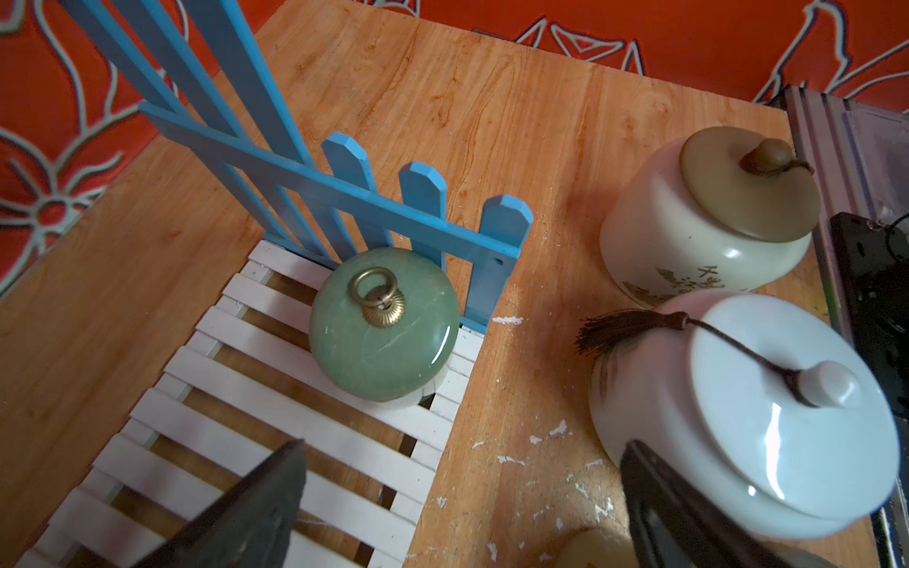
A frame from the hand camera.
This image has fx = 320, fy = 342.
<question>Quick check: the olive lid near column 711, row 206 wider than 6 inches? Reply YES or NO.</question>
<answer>NO</answer>
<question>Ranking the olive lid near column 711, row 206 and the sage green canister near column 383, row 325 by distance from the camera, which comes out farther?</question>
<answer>The olive lid</answer>
